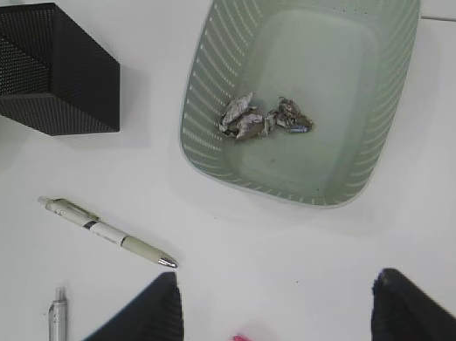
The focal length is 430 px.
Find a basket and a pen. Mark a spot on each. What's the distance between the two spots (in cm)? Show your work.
Basket: at (335, 57), depth ≈ 41.0 cm
Pen: at (60, 207), depth ≈ 40.6 cm
Gap in the image plane ≈ 29.7 cm
Depth gap = 41.0 - 40.6 = 0.4 cm
Total distance = √(gap in the image plane² + depth gap²) = √(29.7² + 0.4²) = 29.7 cm
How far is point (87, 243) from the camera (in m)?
0.409
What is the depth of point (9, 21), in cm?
33.8
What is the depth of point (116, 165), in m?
0.417
